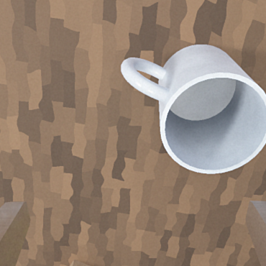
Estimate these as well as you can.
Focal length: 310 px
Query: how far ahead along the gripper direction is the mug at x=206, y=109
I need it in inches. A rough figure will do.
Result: It's 8 in.
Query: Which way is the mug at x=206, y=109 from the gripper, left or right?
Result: Right.
